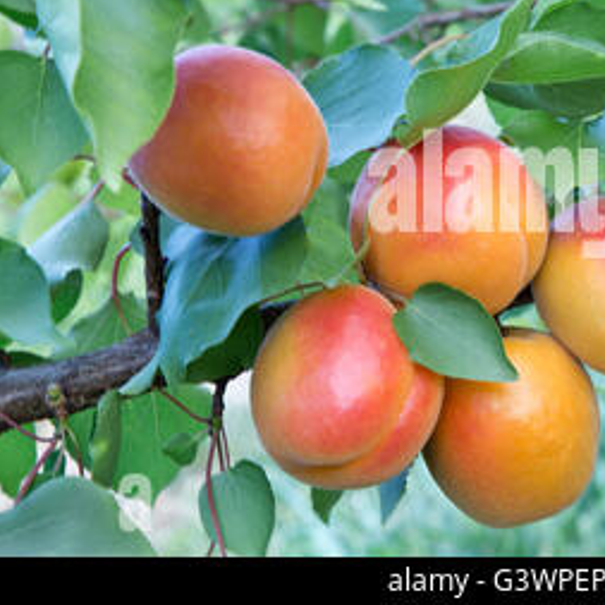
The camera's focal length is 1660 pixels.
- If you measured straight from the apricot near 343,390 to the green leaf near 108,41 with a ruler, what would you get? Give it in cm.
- About 10.7 cm
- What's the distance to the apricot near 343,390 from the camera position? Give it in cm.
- About 41.3 cm
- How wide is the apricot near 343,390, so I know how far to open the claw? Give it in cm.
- About 4.7 cm
